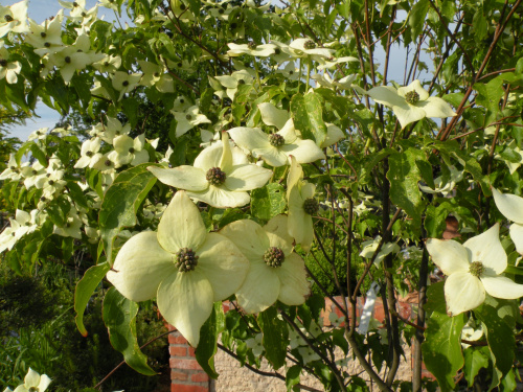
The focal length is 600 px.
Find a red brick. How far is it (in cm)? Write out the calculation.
Position in the image: (184, 364)
Edges: (169, 362), (201, 368)
Apparent span = √((201 - 169)² + (368 - 362)²) = 33 px
Actual span ≈ 19.5 cm
Depth = focal length · actual span / apparent span = 600 · 19.5 / 33 = 354.5 cm
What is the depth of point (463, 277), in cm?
120.4
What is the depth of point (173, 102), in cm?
213.4
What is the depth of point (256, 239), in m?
1.144
